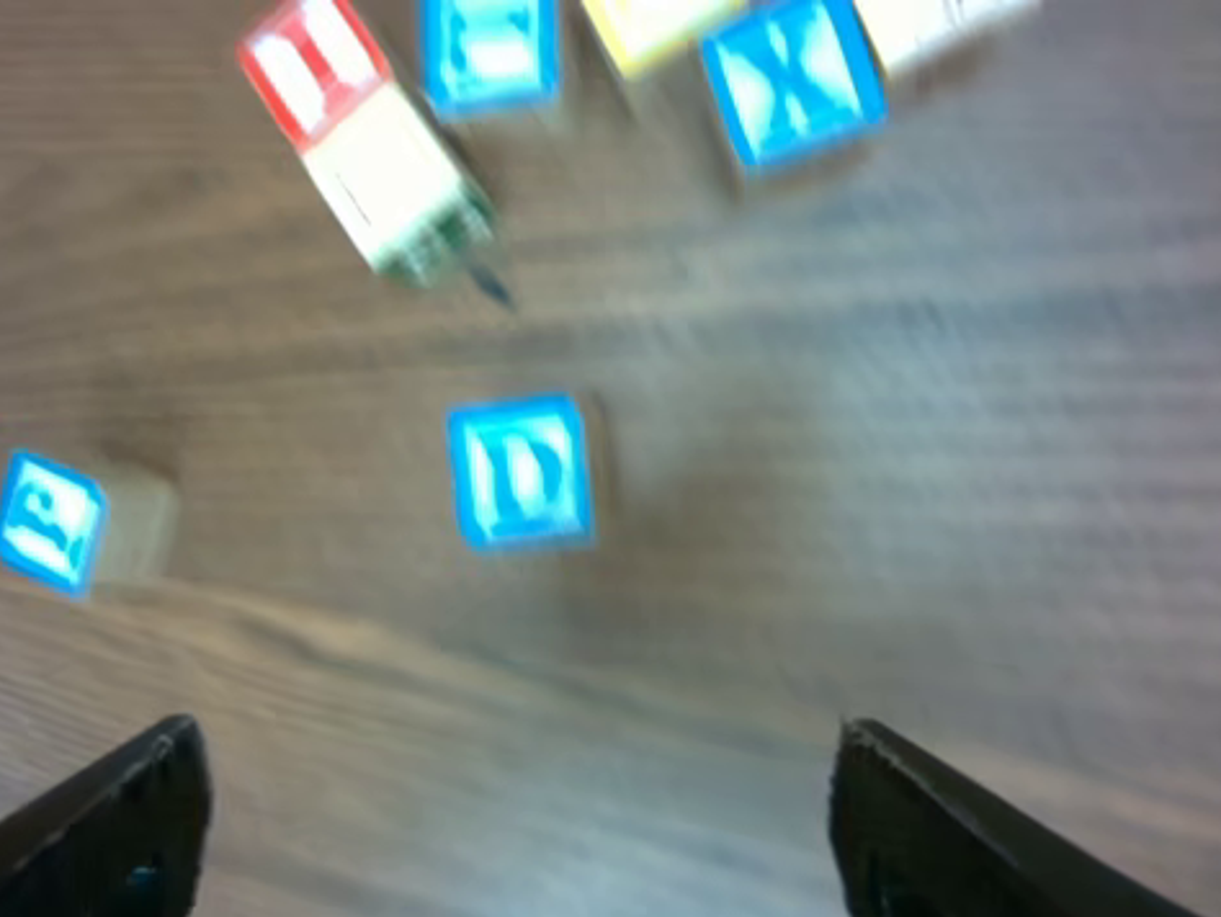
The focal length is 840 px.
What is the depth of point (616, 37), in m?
0.175
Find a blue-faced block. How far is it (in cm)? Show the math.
Pixel: (485, 37)
Endpoints: (423, 60), (560, 60)
Apparent size = 560 - 423 = 137 px
Real size: about 3.1 cm
Depth = focal length * real size / apparent size = 840 * 3.1 / 137 = 19.0 cm
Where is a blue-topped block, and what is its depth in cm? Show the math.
Pixel: (789, 60)
Endpoints: (717, 105), (869, 54)
Apparent size = sqrt((869 - 717)^2 + (105 - 54)^2) = 160 px
Real size: about 3.0 cm
Depth = focal length * real size / apparent size = 840 * 3.0 / 160 = 15.8 cm
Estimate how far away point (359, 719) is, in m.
0.228
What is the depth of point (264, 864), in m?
0.237
